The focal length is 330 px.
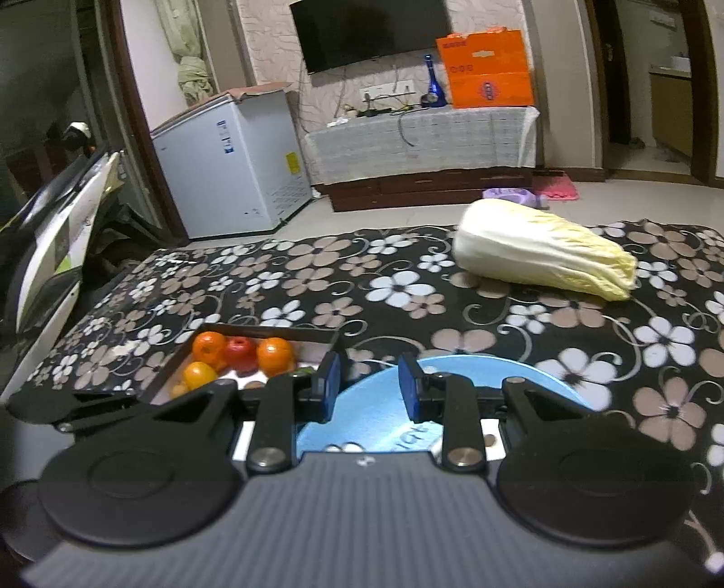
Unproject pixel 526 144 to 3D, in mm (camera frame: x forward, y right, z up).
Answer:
(1401, 766, 647)

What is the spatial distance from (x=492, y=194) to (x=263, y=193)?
125.2cm

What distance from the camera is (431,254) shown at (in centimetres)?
44.0

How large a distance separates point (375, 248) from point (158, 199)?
224.6 centimetres

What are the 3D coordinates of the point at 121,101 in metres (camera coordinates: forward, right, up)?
(1.645, -1.735, 1.247)

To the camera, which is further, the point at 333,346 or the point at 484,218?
the point at 484,218

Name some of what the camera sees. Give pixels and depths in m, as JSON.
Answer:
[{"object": "covered TV bench", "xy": [420, 135], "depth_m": 1.567}, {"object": "white freezer", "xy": [235, 158], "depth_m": 1.722}, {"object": "plate", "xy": [497, 370], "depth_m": 0.222}]

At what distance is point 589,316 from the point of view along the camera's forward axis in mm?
275

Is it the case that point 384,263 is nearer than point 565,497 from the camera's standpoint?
No

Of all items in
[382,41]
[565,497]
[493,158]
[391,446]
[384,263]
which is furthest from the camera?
[382,41]

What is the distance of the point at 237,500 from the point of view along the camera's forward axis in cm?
4.4

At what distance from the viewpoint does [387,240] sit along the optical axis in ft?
1.65

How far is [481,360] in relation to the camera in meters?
0.23

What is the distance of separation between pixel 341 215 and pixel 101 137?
6.362 feet

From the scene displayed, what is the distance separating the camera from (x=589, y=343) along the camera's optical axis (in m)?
0.25

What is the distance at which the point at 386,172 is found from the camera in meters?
1.75

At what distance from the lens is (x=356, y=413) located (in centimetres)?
22.7

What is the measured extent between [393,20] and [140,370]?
206.9 centimetres
